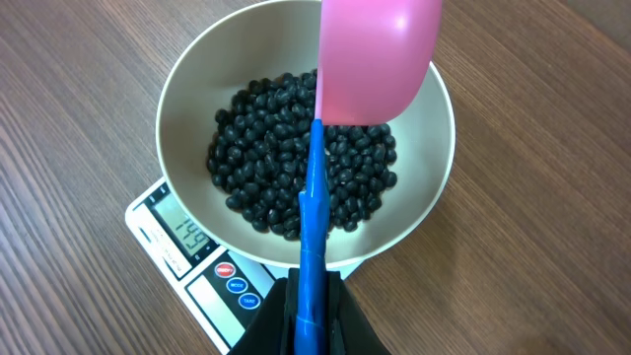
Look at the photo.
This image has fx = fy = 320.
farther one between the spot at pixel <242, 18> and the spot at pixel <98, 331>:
the spot at pixel <98, 331>
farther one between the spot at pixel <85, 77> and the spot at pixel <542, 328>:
the spot at pixel <85, 77>
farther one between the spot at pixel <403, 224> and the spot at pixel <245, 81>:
the spot at pixel <245, 81>
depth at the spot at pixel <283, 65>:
24.3 cm
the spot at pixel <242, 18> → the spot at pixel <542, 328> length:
31.6 cm
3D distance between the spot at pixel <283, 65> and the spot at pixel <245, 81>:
3.1 cm
